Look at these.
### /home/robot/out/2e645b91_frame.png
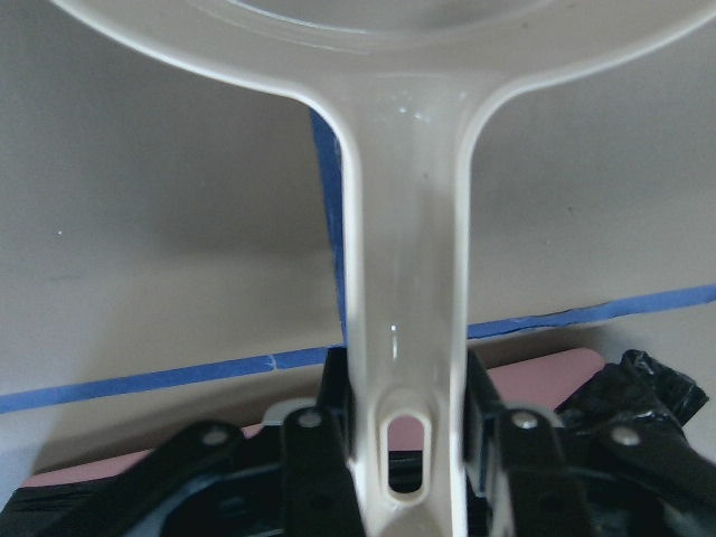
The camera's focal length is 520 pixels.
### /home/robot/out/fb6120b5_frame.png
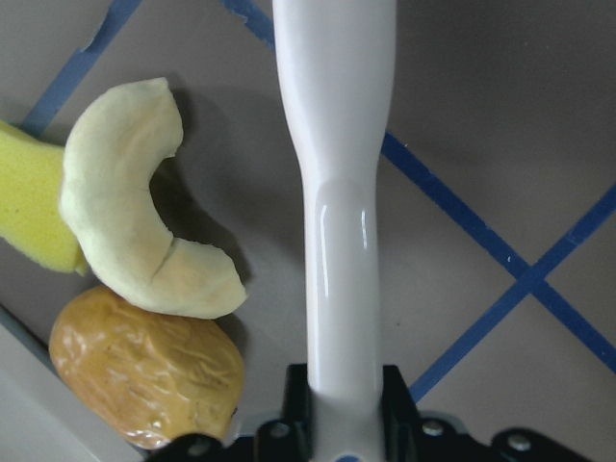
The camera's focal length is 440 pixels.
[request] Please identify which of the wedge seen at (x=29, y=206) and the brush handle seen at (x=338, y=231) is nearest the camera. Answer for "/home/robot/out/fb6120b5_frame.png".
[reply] The brush handle.
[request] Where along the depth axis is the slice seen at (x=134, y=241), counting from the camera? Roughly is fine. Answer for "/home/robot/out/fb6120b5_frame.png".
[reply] 18 cm.
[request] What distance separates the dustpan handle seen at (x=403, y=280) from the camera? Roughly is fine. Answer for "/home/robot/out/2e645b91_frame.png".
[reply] 13 cm.
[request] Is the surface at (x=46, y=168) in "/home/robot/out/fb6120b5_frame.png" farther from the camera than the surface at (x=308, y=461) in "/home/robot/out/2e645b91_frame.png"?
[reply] Yes.
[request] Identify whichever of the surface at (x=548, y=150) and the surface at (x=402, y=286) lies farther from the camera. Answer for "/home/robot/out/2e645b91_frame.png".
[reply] The surface at (x=548, y=150).
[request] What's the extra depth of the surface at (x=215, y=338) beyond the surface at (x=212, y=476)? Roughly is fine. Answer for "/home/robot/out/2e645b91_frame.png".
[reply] 13 cm.
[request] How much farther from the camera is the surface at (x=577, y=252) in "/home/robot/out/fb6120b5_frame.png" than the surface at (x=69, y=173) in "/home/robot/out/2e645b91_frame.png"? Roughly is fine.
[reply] 4 cm.
